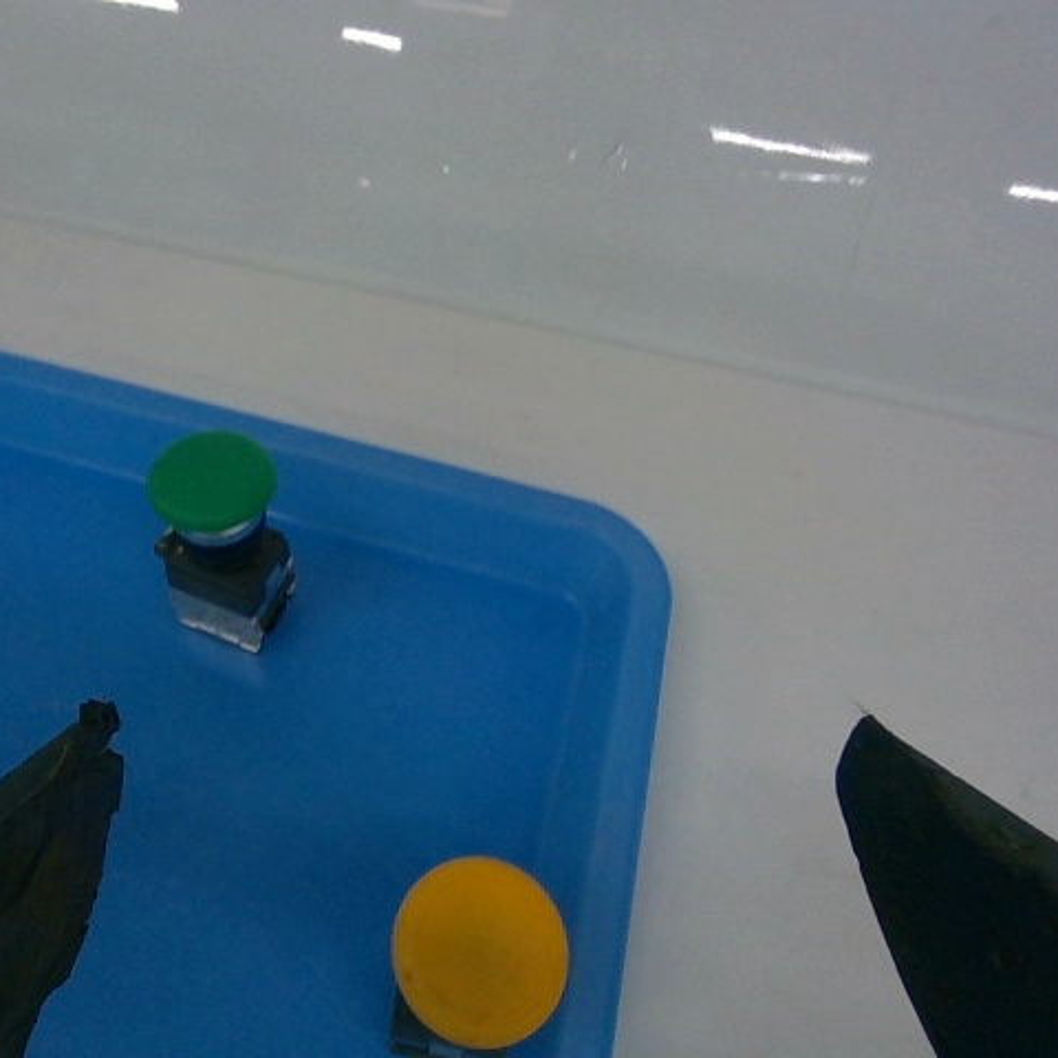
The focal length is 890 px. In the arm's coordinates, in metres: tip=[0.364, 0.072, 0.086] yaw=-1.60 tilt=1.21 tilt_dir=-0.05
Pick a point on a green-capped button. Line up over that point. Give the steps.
Green-capped button: pixel (212, 488)
Where the gripper would land: (417, 987)
Offset right in the picture ~ -0.063 m
Offset up in the picture ~ 0.138 m
Picture right, in the arm's axes = (cos(yaw), sin(yaw)) = (cos(-1.60), sin(-1.60)) = (-0.029, -1.000)
Picture up, in the arm's axes = (-sin(yaw), cos(yaw)) = (1.000, -0.029)
Move = offset right * picture right + offset up * picture up = -0.063 * (-0.029, -1.000) + 0.138 * (1.000, -0.029) = (0.140, 0.059) m
New position = tip + move = (0.364, 0.072) + (0.140, 0.059) = (0.504, 0.131) m
Distance to move = sqrt(0.140**2 + 0.059**2) = 0.152 m
Lined up already (within 0.02 m)? 0.152 >= 0.02, so no
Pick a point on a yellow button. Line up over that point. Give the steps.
Yellow button: pixel (477, 955)
Where the gripper would land: (417, 987)
Offset right in the picture ~ 0.013 m
Offset up in the picture ~ 0.007 m
Picture right, in the arm's axes = (cos(yaw), sin(yaw)) = (cos(-1.60), sin(-1.60)) = (-0.029, -1.000)
Picture up, in the arm's axes = (-sin(yaw), cos(yaw)) = (1.000, -0.029)
Move = offset right * picture right + offset up * picture up = 0.013 * (-0.029, -1.000) + 0.007 * (1.000, -0.029) = (0.007, -0.013) m
New position = tip + move = (0.364, 0.072) + (0.007, -0.013) = (0.371, 0.059) m
Distance to move = sqrt(0.007**2 + (-0.013)**2) = 0.015 m
Lined up already (within 0.02 m)? 0.015 < 0.02, so yes
